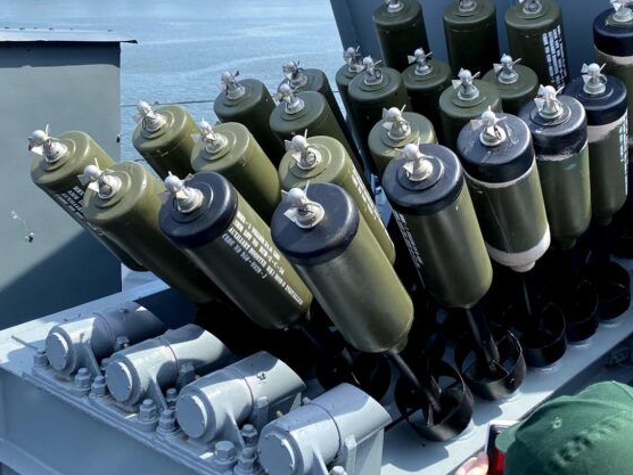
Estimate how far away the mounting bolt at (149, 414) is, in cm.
212.4
